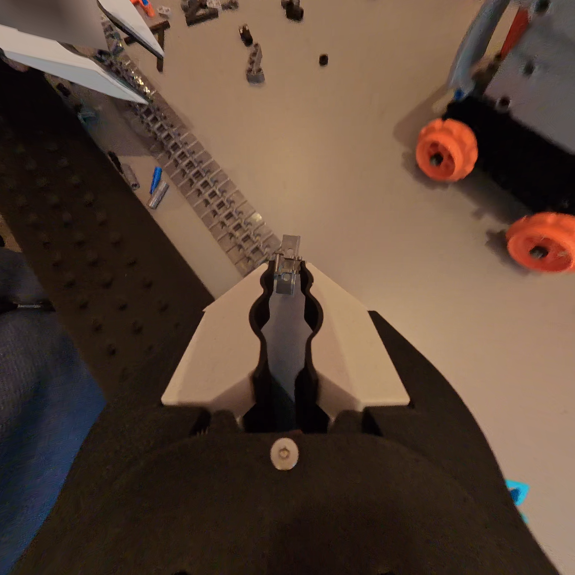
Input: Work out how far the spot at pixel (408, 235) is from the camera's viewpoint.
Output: Approximately 170 millimetres.
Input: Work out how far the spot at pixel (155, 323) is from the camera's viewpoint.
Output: Approximately 165 millimetres.
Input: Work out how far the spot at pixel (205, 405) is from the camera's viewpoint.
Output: Approximately 62 millimetres.
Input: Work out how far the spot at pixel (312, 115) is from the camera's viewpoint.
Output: Approximately 197 millimetres.
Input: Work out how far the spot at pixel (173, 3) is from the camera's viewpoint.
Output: Approximately 239 millimetres.
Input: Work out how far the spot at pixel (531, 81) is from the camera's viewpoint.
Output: Approximately 113 millimetres.
